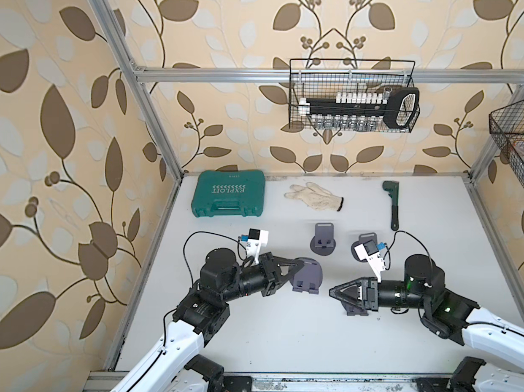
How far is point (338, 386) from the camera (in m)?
0.770
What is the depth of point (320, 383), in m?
0.775
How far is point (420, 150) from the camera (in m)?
1.172
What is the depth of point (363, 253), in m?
0.676
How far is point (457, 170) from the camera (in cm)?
125.4
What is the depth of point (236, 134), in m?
1.120
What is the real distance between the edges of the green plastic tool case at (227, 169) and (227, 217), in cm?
18.9
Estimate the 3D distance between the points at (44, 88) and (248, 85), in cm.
50.4
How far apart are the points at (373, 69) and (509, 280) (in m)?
0.775
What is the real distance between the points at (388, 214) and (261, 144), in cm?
53.3
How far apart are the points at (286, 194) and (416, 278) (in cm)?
67.7
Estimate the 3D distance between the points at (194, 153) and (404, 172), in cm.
83.3
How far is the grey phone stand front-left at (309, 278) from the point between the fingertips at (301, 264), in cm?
3.8
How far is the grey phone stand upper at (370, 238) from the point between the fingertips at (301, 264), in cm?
31.8
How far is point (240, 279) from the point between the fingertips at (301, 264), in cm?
15.1
